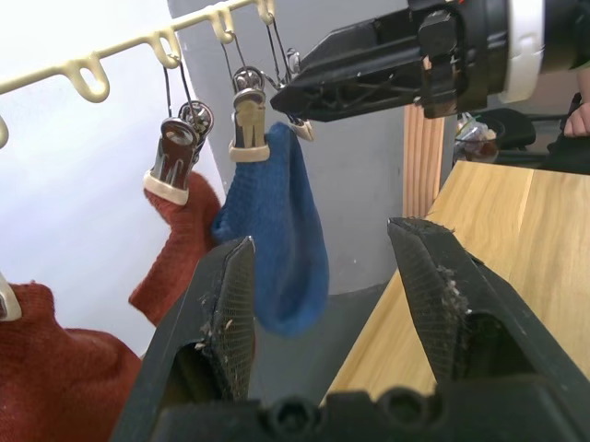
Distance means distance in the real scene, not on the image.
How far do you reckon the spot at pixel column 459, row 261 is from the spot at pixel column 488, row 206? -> around 434 mm
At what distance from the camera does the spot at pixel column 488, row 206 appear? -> around 456 mm
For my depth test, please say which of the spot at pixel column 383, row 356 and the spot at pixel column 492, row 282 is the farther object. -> the spot at pixel column 383, row 356
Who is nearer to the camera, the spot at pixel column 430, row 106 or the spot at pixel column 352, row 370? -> the spot at pixel column 430, row 106
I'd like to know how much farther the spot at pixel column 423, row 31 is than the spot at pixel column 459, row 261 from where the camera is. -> around 69 mm
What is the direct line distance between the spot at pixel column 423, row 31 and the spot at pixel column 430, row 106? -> around 31 mm
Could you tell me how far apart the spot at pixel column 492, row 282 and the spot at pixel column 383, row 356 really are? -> around 256 mm
